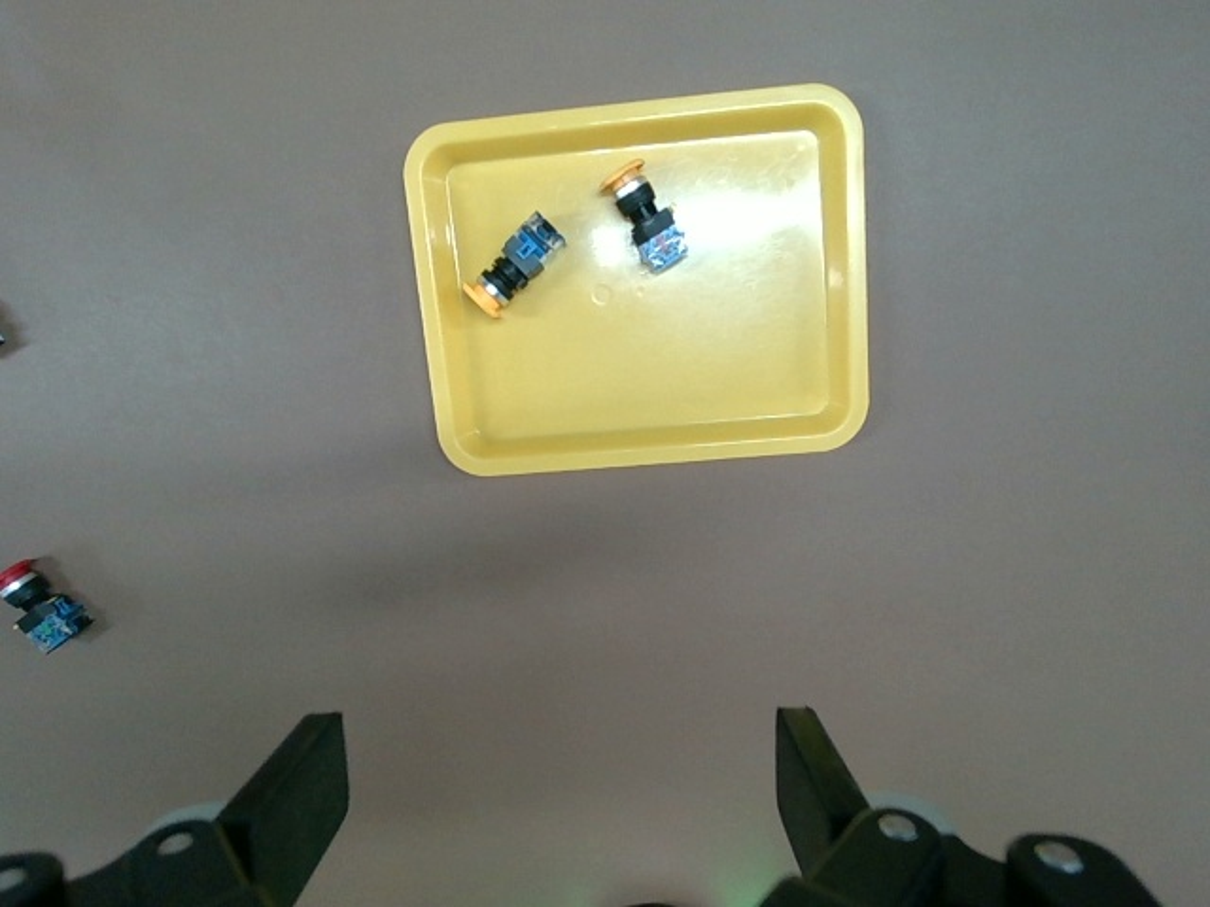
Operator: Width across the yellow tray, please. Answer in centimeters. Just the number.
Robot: 33
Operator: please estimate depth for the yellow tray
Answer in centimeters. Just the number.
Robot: 58
